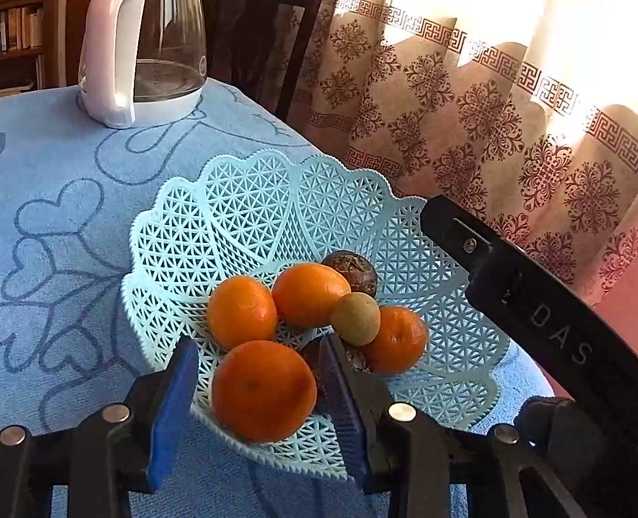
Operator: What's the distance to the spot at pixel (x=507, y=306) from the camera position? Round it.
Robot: That's 9 cm.
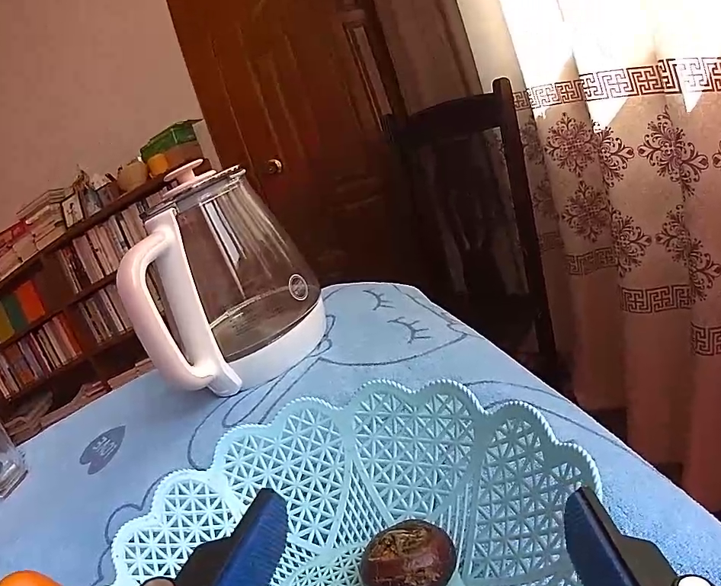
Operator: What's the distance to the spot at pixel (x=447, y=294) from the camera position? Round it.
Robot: That's 149 cm.
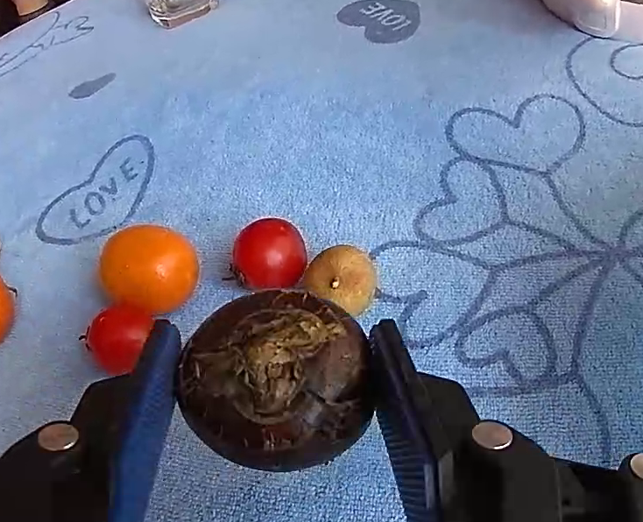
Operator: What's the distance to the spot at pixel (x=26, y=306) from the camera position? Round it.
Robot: That's 22 cm.
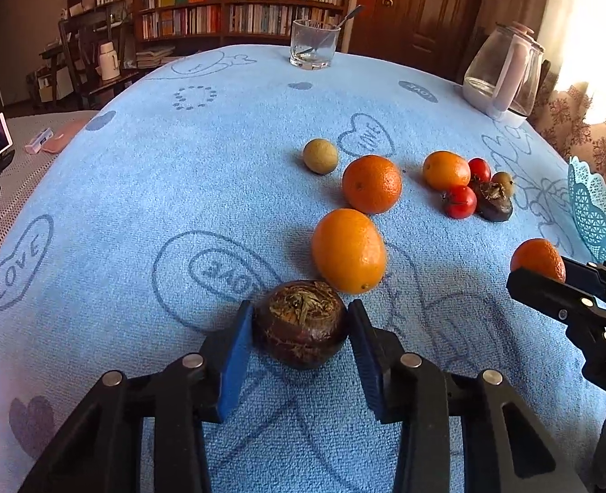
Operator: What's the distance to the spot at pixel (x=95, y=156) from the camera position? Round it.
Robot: That's 18 cm.
